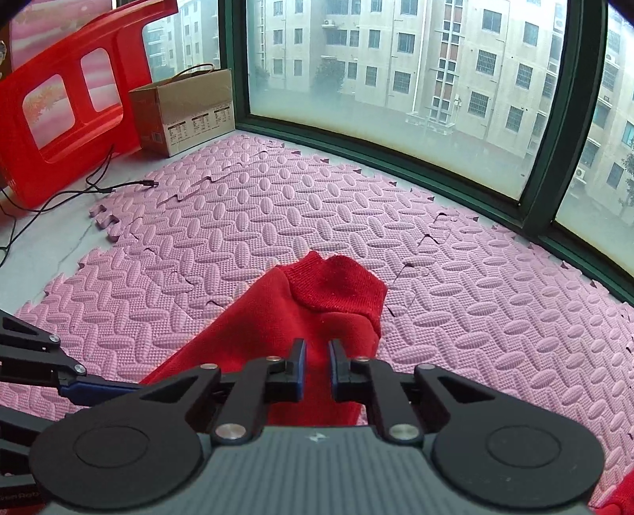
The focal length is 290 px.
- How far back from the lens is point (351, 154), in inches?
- It's about 16.7 inches away.
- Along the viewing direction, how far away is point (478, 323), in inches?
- Maybe 8.3 inches.
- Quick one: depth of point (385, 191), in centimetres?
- 35.0 centimetres.
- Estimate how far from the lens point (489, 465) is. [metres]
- Roughly 0.039 metres.
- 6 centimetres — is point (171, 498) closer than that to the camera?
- Yes
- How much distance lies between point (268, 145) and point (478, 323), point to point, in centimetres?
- Just about 41.1 centimetres.
